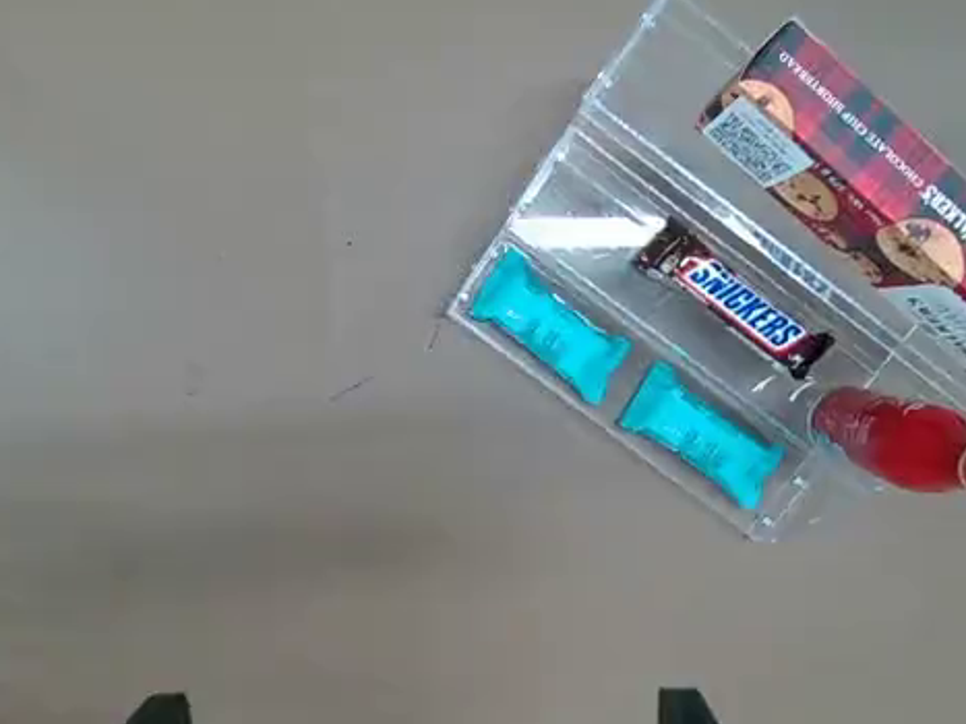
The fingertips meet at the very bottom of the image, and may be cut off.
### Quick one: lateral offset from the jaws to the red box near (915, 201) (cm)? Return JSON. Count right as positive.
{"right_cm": 22.0}

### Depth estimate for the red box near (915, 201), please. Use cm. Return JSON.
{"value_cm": 38.5}

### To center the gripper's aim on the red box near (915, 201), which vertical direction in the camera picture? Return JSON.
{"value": "up"}

